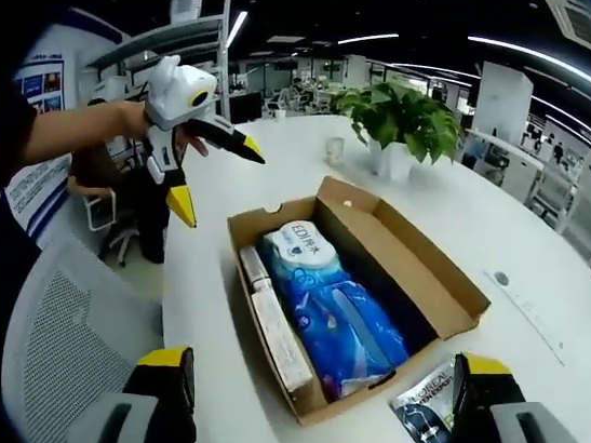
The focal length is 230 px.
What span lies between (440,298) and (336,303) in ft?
0.512

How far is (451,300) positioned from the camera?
0.273 meters

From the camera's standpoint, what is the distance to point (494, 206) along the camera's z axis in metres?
0.553

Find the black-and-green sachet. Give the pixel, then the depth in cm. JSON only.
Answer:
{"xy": [431, 418], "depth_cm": 15.1}

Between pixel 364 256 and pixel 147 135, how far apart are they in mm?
311

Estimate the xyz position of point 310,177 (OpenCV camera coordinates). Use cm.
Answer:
(4.3, -12.9, 66.1)

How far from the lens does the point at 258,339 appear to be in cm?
26.8

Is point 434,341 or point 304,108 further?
point 304,108

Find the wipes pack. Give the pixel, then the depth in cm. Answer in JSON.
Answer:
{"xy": [334, 316], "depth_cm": 23.6}

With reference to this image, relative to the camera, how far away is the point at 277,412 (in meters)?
0.187

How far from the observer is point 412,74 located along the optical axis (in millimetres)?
5017

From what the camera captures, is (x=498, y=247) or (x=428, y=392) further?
(x=498, y=247)

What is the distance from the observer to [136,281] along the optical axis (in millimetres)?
1350

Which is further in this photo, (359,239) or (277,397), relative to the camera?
(359,239)

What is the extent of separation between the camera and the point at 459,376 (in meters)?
0.063

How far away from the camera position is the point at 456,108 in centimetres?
432.6

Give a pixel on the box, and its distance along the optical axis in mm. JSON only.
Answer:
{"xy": [356, 294], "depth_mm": 259}

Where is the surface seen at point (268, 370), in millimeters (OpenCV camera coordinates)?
(-38, 176, 232)

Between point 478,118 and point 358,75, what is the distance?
3623mm

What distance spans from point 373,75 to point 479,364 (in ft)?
24.298
